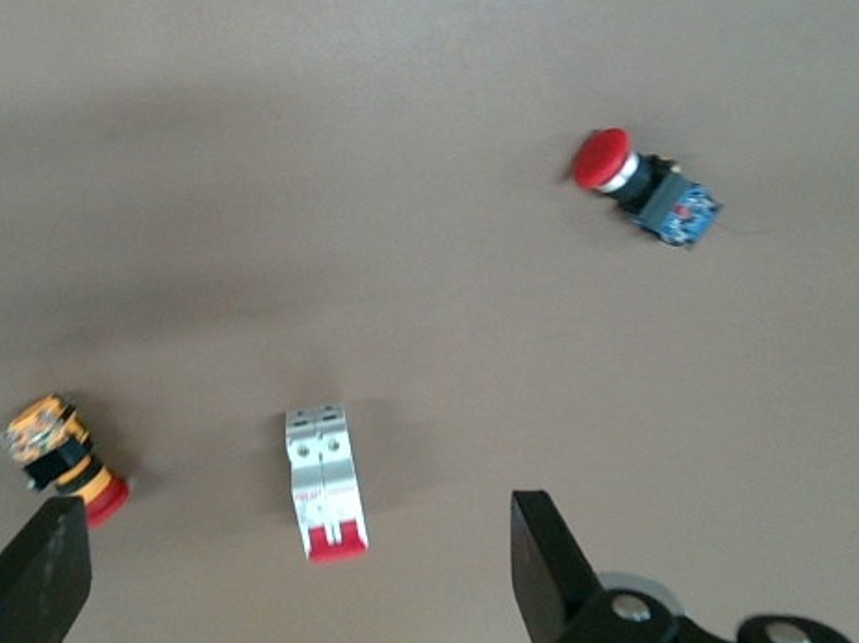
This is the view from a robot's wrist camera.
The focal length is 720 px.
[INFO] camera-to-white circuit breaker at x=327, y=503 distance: 15.3 in.
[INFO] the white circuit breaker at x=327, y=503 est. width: 1.3 in.
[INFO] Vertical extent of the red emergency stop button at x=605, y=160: 1.3 in.
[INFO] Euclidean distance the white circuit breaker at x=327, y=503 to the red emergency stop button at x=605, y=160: 9.5 in.
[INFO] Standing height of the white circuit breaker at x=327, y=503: 2.6 in.
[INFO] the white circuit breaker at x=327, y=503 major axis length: 3.3 in.
